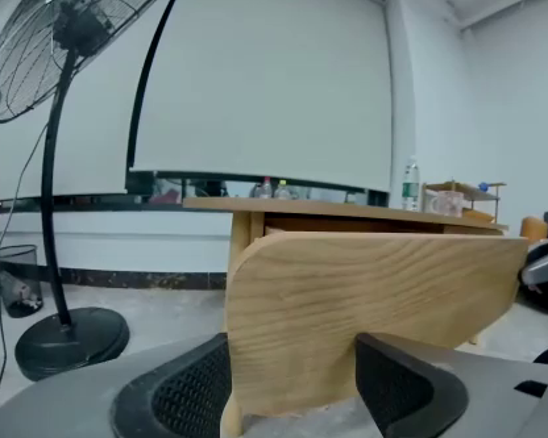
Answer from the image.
What's the difference between how far pixel (240, 187) is and how far the panel at (365, 296) is from the camera?
A) 115 centimetres B) 65 centimetres
A) 115 centimetres
Measure the straight-line distance from pixel (145, 201) to the panel at (365, 296).
A) 69 centimetres B) 135 centimetres
B) 135 centimetres
What distance is pixel (277, 217) from the camera at?
A) 7 centimetres B) 3 centimetres C) 14 centimetres D) 30 centimetres
D) 30 centimetres
